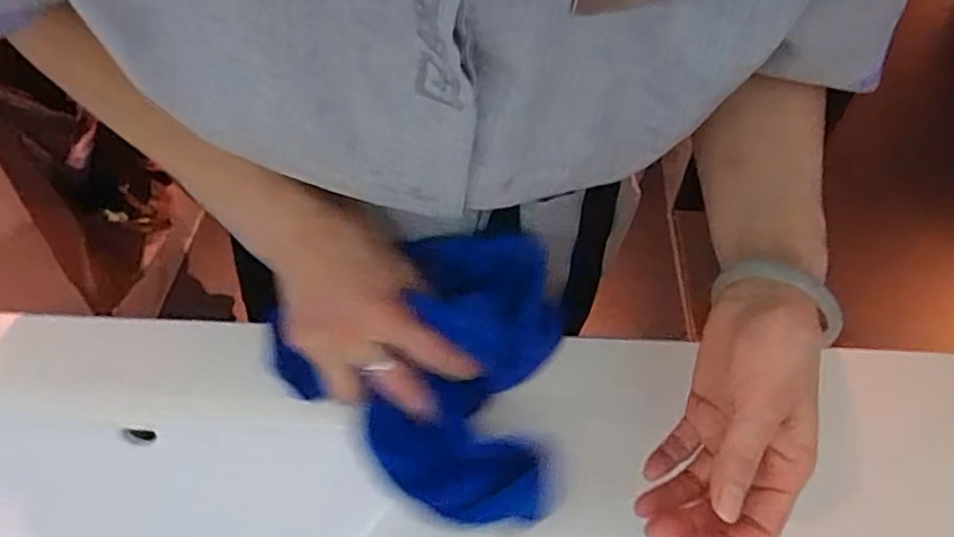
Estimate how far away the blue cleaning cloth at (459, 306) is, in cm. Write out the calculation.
Edge pixels: (459, 233), (459, 523)
Actual size ≈ 19.7 cm
Apparent size = 523 - 233 = 290 px
Focal length ≈ 670 px
Distance from the camera = focal length × actual size / apparent size = 670 × 19.7 / 290 = 45.5 cm
